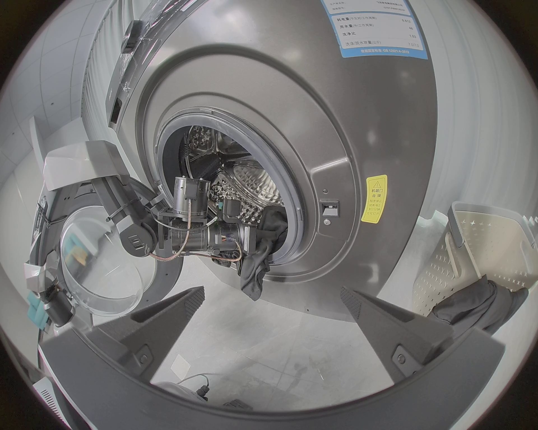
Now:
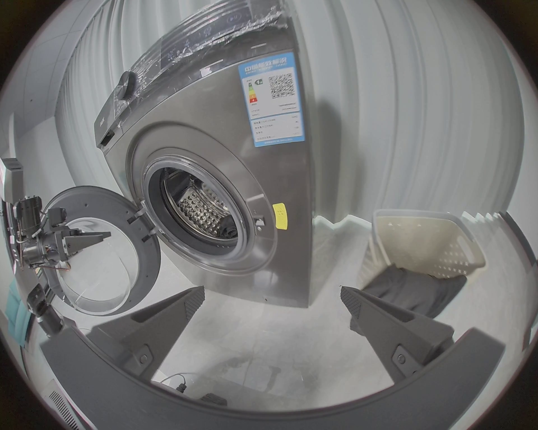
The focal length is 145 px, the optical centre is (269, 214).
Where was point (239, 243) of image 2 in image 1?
[289, 241]
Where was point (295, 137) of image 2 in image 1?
[412, 49]
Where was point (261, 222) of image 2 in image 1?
[332, 212]
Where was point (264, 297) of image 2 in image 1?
[305, 306]
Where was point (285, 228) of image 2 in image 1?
[375, 220]
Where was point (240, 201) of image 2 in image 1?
[301, 176]
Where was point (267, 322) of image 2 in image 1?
[305, 335]
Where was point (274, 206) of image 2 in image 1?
[369, 180]
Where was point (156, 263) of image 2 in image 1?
[176, 259]
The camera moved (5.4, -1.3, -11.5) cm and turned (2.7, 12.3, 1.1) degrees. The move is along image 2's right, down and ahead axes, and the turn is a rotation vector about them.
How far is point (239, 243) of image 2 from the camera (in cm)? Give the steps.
In image 1: (289, 241)
Lens distortion: small
With the camera's turn undone = (289, 241) rotated by (-2.7, -12.3, -1.1) degrees = (258, 248)
Parallax in x = 258 - 239 = 19 px
Pixels from centre = 258 - 269 = -11 px
Depth = (focal length * move right - pixels from centre * move ahead) / parallax = (145 * 5.4 - (-11) * (-11.5)) / 19 = (783 - 126.5) / 19 = 656.5 / 19 = 34.6 cm
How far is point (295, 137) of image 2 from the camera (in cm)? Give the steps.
In image 1: (412, 49)
Lens distortion: too large to triangulate
Estimated depth ~ 17.2 cm
